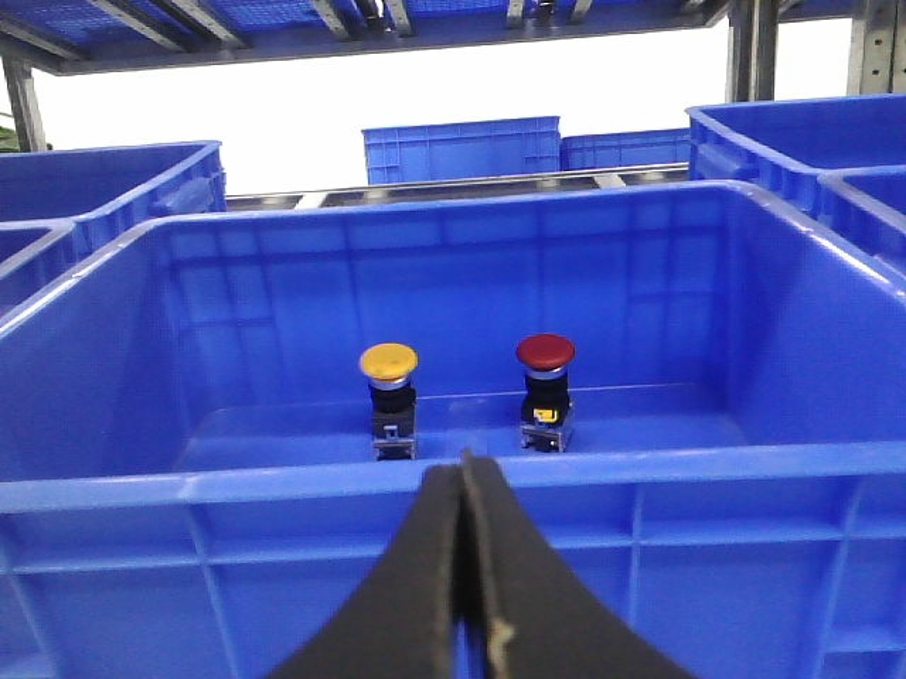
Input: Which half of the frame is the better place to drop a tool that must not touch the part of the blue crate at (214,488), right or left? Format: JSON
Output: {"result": "right"}
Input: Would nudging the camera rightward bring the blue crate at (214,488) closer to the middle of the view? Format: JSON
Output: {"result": "no"}
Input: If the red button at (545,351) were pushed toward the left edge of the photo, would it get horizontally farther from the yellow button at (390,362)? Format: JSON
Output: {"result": "no"}
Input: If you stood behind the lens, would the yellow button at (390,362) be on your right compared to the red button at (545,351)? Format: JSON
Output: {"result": "no"}
